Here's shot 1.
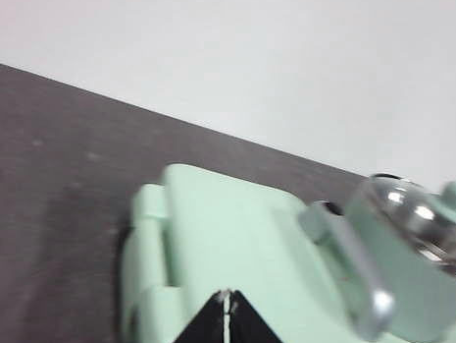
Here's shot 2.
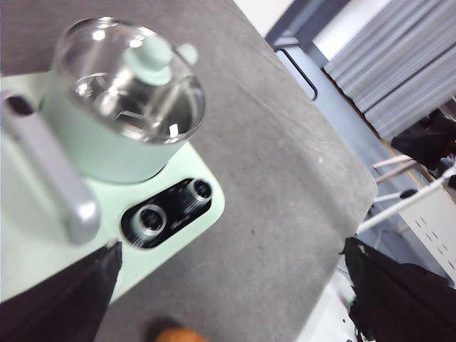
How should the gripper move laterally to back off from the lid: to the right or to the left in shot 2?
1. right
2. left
1.
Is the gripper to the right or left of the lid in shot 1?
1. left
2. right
1.
